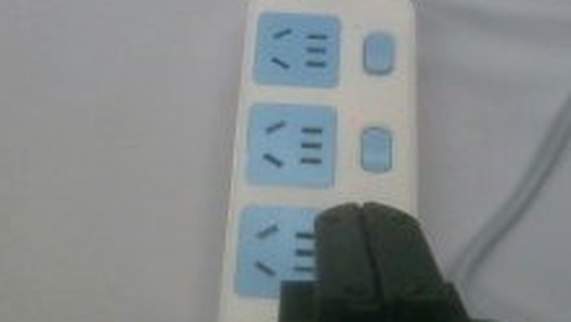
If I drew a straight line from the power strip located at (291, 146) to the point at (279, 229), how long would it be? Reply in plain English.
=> 3.3 centimetres or so.
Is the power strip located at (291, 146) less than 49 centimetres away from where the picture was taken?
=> yes
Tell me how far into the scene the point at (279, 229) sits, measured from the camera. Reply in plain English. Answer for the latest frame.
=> 20.7 centimetres or so.
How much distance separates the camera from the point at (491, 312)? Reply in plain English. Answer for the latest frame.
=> Looks like 22.2 centimetres.
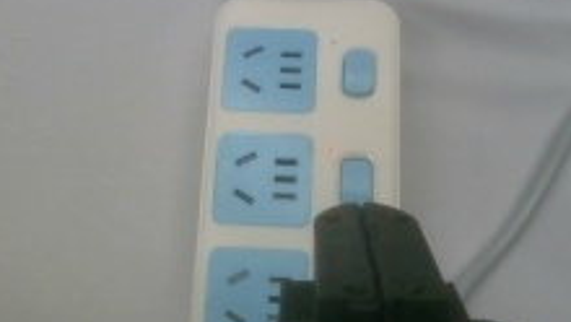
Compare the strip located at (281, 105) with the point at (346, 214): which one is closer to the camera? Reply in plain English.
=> The closer one is the point at (346, 214).
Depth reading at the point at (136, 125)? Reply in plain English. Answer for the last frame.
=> 23.9 centimetres.
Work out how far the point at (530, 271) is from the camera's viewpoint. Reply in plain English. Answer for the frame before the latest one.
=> Somewhere near 22.8 centimetres.
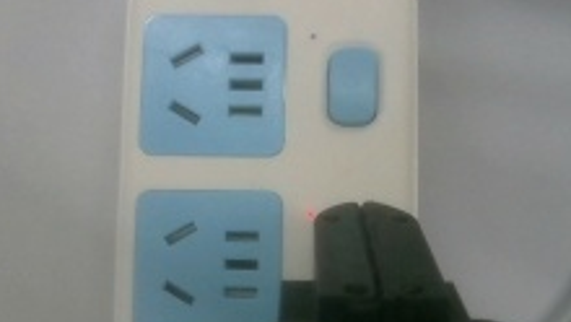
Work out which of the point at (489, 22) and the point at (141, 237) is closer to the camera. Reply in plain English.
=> It looks like the point at (141, 237) is nearer.
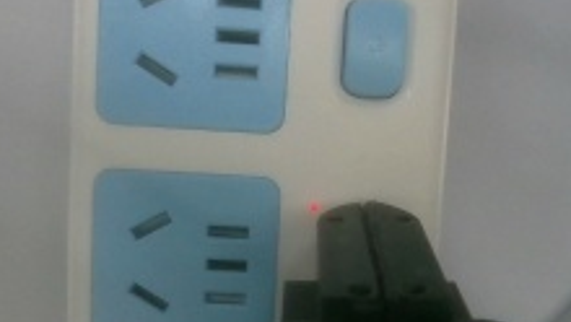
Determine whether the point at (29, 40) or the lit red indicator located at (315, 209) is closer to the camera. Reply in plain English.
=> The lit red indicator located at (315, 209) is the nearer one.
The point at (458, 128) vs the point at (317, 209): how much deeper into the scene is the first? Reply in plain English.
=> 2.9 centimetres.
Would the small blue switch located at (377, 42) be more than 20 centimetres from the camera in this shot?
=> no
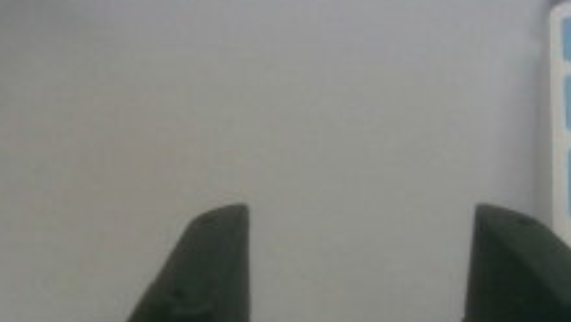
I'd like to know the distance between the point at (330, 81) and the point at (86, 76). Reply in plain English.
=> They're about 13.1 centimetres apart.
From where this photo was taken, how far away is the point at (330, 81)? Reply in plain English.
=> It's 28.0 centimetres away.
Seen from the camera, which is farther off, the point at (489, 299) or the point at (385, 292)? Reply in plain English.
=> That's the point at (385, 292).
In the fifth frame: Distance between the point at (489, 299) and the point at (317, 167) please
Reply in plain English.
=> roughly 15.4 centimetres
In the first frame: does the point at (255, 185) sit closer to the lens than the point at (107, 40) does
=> yes
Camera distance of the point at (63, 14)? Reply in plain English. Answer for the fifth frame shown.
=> 36.0 centimetres, roughly.
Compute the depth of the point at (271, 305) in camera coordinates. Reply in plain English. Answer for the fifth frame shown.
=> Its depth is about 19.6 centimetres.
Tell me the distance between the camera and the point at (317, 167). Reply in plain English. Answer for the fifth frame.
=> Roughly 24.0 centimetres from the viewpoint.
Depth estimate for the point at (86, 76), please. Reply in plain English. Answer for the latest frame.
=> I'd say 31.0 centimetres.
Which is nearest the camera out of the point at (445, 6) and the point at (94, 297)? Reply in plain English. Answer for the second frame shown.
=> The point at (94, 297) is closer.
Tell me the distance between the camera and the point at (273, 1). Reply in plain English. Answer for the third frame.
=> 13.9 centimetres from the camera.
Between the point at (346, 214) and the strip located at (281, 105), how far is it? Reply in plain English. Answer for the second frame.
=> roughly 9.0 centimetres
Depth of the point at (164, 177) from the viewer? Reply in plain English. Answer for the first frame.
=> It's 24.6 centimetres away.
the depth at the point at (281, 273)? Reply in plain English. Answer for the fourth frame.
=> 10.6 centimetres from the camera.
